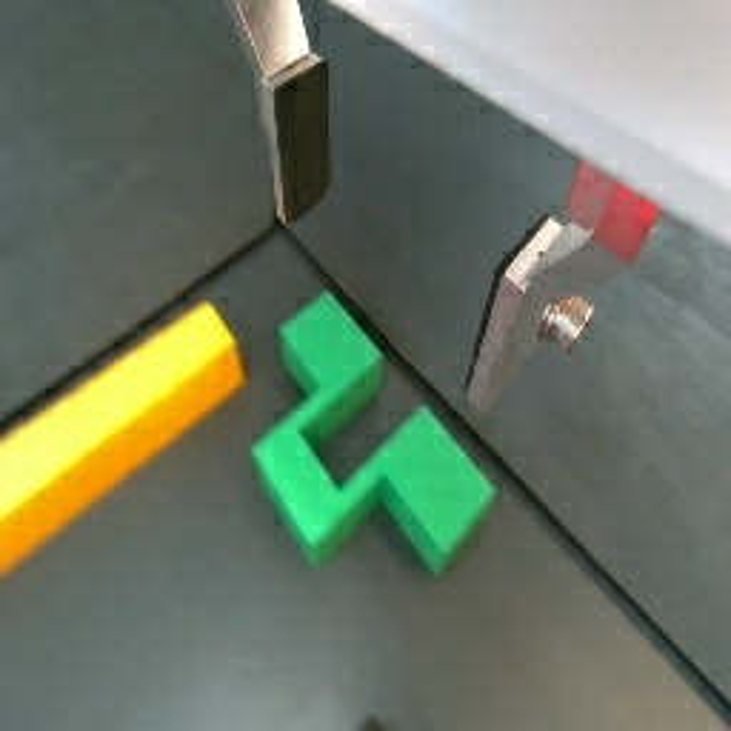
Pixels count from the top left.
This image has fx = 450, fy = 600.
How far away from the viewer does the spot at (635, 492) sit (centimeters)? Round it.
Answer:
26 centimeters.
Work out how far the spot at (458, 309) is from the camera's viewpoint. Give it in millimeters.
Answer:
Roughly 318 millimeters.
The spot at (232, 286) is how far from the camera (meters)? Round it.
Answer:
Close to 0.38 meters.
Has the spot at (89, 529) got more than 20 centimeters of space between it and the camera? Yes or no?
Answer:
Yes.
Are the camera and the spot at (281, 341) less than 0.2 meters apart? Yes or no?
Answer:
No.
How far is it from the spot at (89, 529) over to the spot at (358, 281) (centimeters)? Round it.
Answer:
Roughly 23 centimeters in a straight line.
